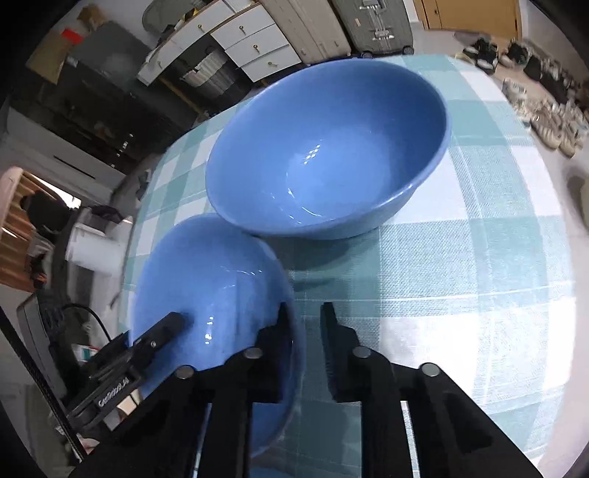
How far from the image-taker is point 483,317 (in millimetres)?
124

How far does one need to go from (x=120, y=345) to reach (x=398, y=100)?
339 millimetres

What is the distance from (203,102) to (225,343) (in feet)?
6.05

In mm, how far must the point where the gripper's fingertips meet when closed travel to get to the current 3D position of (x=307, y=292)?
63

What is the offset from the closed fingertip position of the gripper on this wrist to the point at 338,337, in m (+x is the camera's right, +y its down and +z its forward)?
(0.013, -0.001, -0.037)

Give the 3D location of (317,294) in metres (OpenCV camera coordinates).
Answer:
(0.010, 0.033, 0.188)

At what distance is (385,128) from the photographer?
16.7 cm

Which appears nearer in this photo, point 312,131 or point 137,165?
point 312,131

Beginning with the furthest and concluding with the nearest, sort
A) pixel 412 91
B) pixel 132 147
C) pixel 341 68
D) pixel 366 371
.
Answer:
pixel 132 147 → pixel 341 68 → pixel 412 91 → pixel 366 371

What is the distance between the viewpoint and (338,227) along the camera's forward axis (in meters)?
0.10

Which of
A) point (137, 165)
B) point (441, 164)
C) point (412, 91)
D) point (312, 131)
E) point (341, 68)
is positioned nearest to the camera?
point (412, 91)

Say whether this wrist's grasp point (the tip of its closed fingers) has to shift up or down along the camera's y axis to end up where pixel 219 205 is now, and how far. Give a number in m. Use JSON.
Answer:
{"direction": "up", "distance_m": 0.068}

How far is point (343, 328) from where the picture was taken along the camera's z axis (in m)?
0.10

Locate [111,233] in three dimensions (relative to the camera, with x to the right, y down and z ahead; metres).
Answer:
(-0.904, -0.099, 0.767)

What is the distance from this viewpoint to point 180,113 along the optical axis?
1.35m

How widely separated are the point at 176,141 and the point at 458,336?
62.5 centimetres

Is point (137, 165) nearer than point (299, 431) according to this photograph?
No

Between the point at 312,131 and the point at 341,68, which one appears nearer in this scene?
the point at 341,68

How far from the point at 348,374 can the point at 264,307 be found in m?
0.12

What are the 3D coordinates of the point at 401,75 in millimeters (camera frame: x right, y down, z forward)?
(72, -134, 117)

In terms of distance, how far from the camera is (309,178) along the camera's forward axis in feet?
0.66

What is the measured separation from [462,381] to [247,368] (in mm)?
155

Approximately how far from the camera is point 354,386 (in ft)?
0.22

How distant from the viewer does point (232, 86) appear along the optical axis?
116.2 cm

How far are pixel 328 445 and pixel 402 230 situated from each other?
195 mm

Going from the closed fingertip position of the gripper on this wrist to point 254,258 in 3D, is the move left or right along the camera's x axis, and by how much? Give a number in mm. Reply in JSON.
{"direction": "left", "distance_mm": 39}

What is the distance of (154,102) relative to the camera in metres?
1.12
